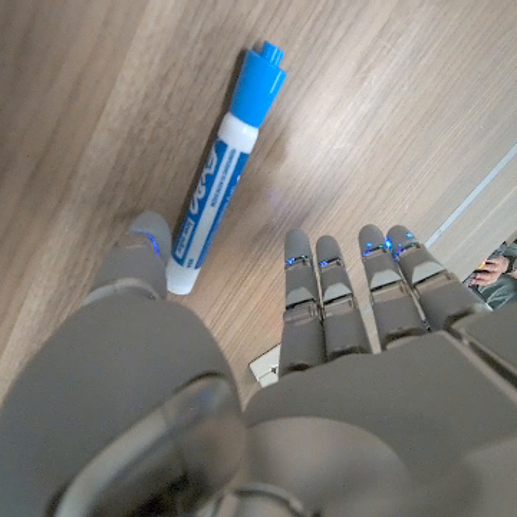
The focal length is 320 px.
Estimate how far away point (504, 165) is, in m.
0.27
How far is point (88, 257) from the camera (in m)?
0.14
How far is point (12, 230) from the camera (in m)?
0.12
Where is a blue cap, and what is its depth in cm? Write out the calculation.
Position in the image: (260, 78)
Endpoints: (239, 76), (279, 90)
Apparent span = √((279 − 239)² + (90 − 76)²) = 42 px
Actual span ≈ 1.5 cm
Distance = focal length × actual span ÷ apparent span = 320 × 1.5 ÷ 42 = 11.4 cm
